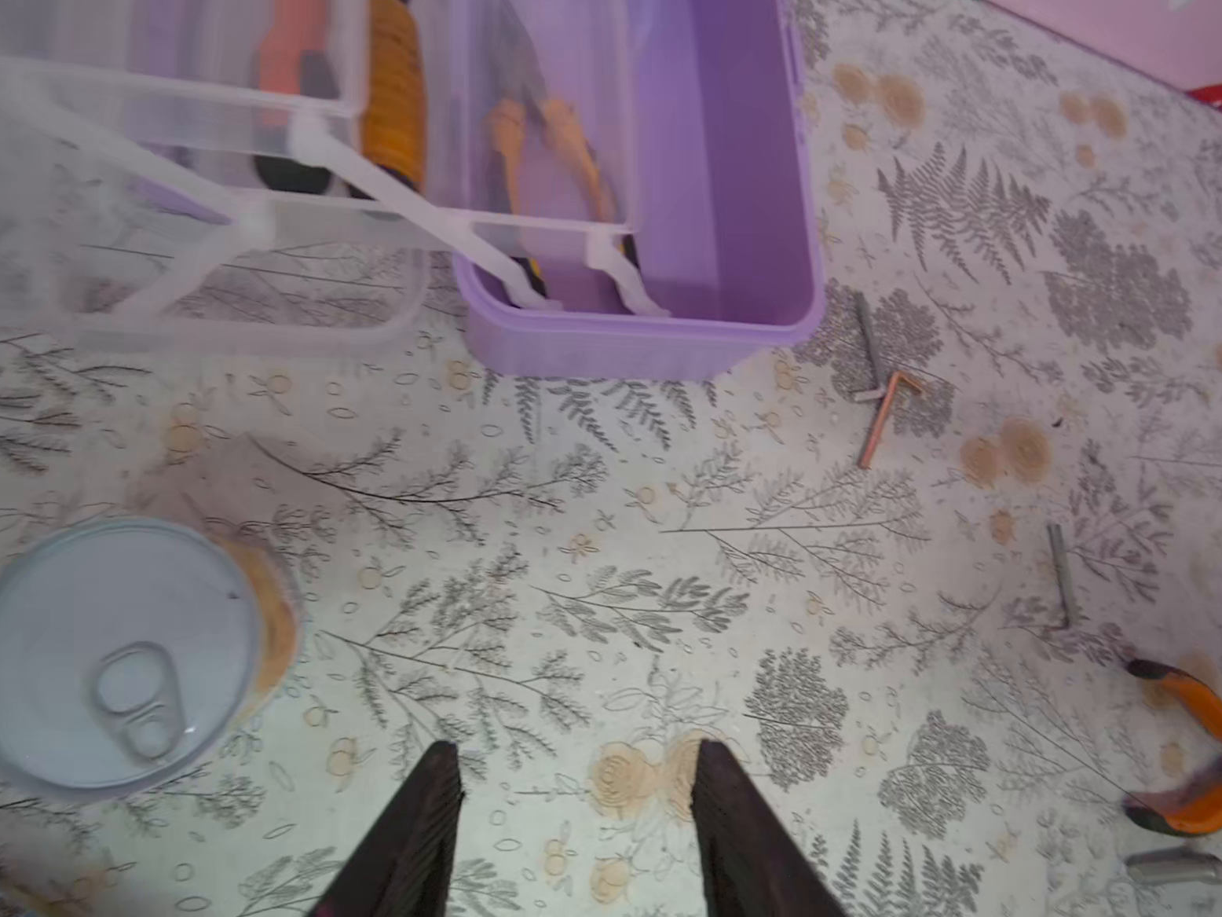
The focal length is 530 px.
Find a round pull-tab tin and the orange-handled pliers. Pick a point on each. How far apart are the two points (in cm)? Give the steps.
Round pull-tab tin: pixel (107, 663), depth ≈ 15.4 cm
Orange-handled pliers: pixel (1195, 820), depth ≈ 30.6 cm
Gap across the image ≈ 51.6 cm
Depth gap = 30.6 − 15.4 = 15.2 cm
Distance = √(gap across the image² + depth gap²) = √(51.6² + 15.2²) = 53.8 cm
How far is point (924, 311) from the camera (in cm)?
34.1
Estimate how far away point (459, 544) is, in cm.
24.3
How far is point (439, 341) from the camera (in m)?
0.256
